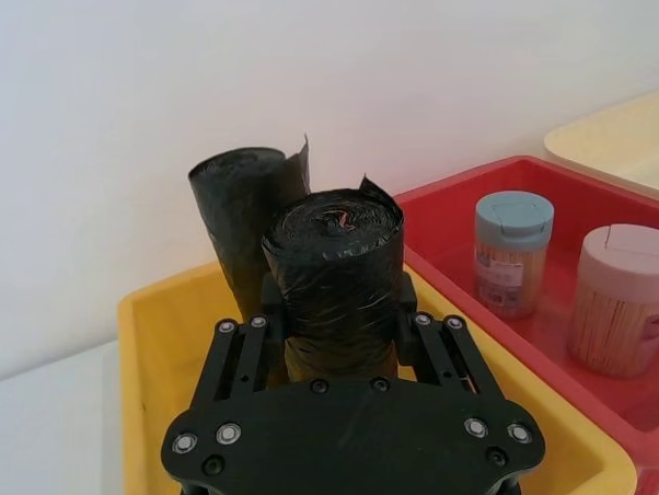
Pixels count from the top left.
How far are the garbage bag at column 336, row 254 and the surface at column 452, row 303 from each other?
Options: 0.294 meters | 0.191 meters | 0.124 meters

0.124 meters

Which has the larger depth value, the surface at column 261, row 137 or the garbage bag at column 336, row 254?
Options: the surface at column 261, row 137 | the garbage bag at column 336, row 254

the surface at column 261, row 137

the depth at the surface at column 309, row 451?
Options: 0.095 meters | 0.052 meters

0.095 meters

